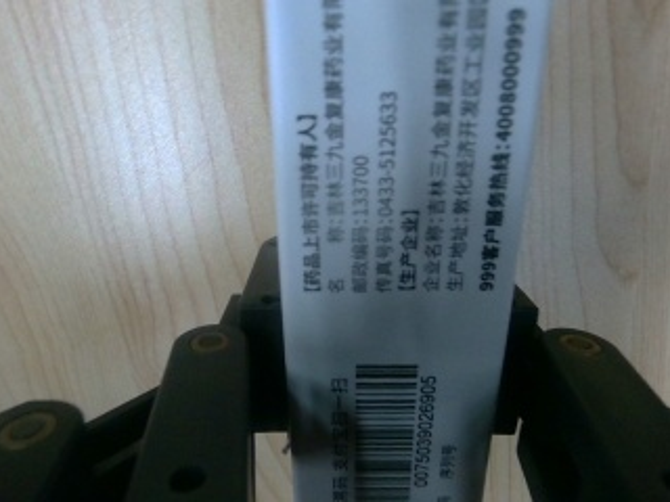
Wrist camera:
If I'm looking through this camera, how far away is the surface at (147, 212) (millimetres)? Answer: 144 millimetres.
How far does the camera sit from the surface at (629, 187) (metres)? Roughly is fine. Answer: 0.15 metres or so.
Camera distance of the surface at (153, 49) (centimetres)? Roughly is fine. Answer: Roughly 13 centimetres.
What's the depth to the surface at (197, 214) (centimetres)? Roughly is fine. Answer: It's roughly 14 centimetres from the lens.
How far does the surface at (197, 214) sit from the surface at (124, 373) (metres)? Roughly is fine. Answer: Somewhere around 0.07 metres.
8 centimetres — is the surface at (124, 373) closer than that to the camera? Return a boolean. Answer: false
